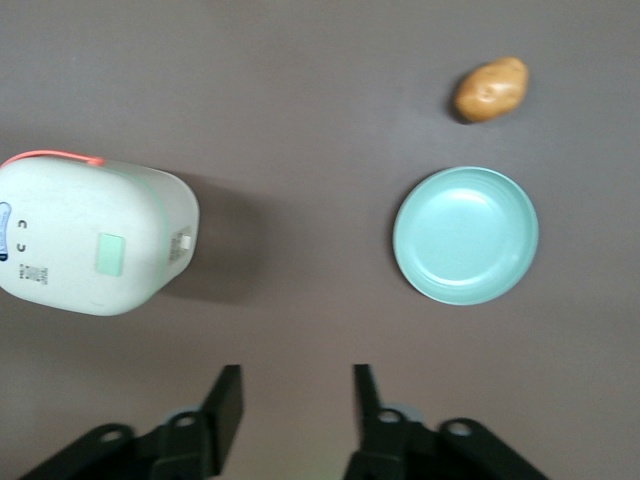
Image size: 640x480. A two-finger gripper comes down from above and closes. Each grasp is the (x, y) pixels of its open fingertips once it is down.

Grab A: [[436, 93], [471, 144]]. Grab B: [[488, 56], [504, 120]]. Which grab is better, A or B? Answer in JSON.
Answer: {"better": "B", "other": "misses"}

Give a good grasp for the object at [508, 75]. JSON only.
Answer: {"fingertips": [[475, 61], [501, 123]]}

